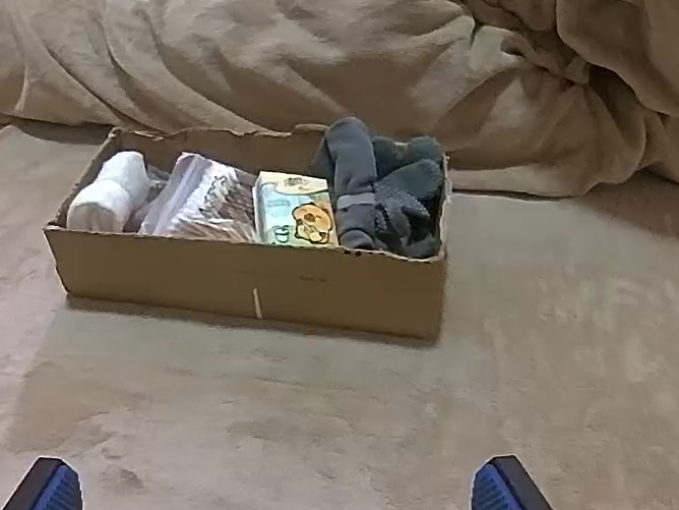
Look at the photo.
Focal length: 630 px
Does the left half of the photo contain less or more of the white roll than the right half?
More.
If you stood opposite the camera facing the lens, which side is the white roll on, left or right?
Right.
